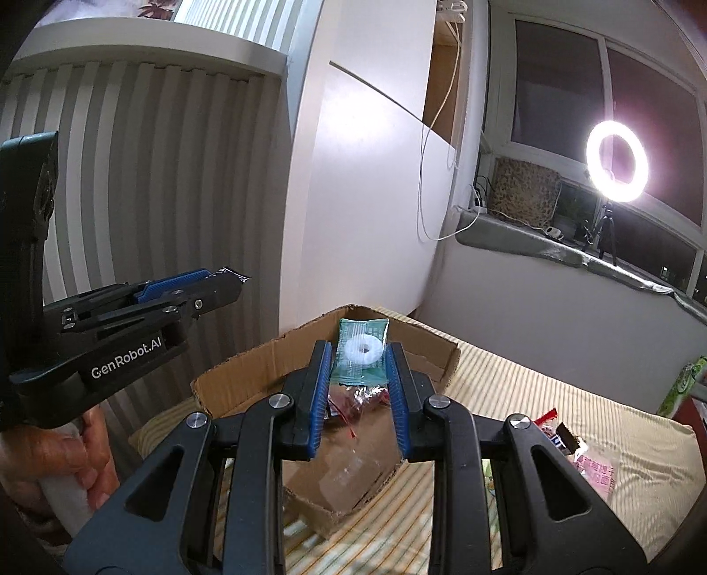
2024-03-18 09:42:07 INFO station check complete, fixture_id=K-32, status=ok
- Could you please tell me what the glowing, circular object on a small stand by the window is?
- It is a ring light.
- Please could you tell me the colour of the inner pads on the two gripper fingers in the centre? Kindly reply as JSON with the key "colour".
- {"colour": "blue"}
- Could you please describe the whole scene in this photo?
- A gripper holds a small packet above an open cardboard box on a striped cloth surface, with a few other packets lying to the right. On the left, a hand is beside another device, in front of striped wall covering. In the background are a white cabinet and a dark window with a bright light in front of it.
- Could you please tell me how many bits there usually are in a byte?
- Eight bits
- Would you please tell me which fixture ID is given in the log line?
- The fixture ID is K-32.
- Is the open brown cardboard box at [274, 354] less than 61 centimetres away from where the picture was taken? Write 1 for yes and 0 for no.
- 1
